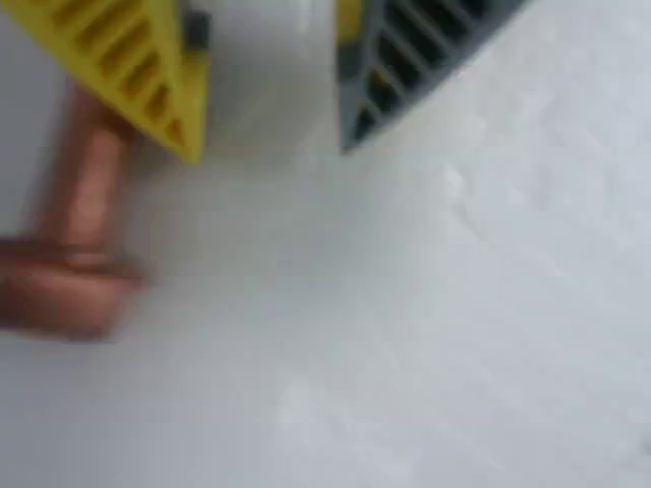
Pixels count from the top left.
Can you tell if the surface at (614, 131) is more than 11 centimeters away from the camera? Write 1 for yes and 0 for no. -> 1
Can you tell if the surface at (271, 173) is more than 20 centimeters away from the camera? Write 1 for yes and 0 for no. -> 0
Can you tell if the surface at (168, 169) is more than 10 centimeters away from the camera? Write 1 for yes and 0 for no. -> 1
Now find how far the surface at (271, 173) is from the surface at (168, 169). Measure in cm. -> 3.6 centimeters
